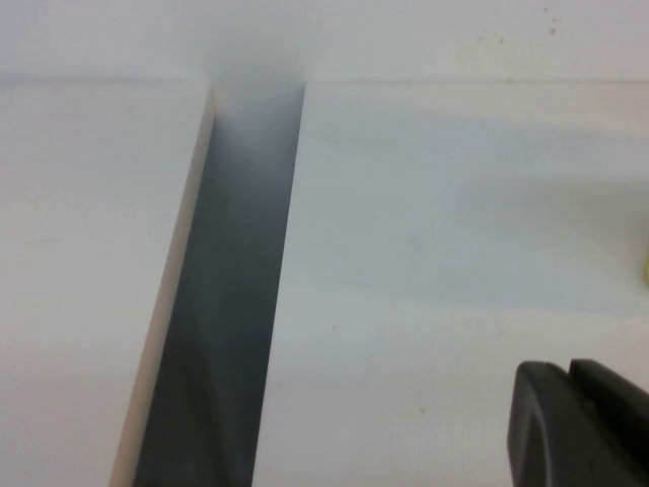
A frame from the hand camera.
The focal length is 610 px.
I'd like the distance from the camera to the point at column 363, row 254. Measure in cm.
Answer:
Approximately 40.3 centimetres.
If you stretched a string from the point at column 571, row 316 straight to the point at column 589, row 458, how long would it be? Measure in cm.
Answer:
That's roughly 30.0 centimetres.
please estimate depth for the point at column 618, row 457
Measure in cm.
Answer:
Approximately 7.9 centimetres.
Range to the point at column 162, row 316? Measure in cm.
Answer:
38.7 centimetres or so.
